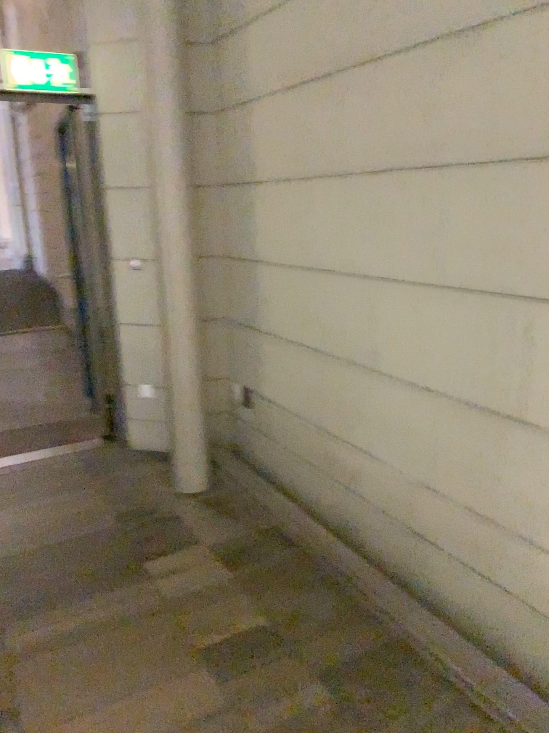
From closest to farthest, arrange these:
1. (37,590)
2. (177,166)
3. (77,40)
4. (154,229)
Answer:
(37,590) < (177,166) < (154,229) < (77,40)

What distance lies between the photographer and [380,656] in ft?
6.97

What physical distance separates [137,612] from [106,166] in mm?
2469

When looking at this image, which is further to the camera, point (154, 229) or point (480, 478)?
point (154, 229)

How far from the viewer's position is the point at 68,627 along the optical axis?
230 cm

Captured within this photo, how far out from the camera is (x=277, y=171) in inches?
116

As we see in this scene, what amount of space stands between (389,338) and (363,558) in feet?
3.56

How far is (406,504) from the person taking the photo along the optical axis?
2.49 m

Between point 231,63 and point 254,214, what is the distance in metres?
0.80

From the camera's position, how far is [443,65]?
6.49 feet

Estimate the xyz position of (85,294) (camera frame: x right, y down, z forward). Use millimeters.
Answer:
(-1215, -411, 3938)

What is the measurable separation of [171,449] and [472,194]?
6.83ft

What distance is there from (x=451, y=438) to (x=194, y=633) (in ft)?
3.90

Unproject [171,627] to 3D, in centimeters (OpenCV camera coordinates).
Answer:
(-38, 101, 228)

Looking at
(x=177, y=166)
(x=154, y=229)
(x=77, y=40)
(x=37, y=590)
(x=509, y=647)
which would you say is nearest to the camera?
(x=509, y=647)

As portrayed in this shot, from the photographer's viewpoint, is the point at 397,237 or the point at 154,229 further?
the point at 154,229

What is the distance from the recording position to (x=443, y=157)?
204 cm

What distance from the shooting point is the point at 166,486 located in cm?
339

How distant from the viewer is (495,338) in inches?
77.6

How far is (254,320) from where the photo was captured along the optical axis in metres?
3.38

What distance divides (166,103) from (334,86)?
86 cm

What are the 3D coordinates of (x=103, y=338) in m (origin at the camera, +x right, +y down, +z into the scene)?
(-1.09, -0.13, 3.89)

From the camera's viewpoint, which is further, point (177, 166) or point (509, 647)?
point (177, 166)
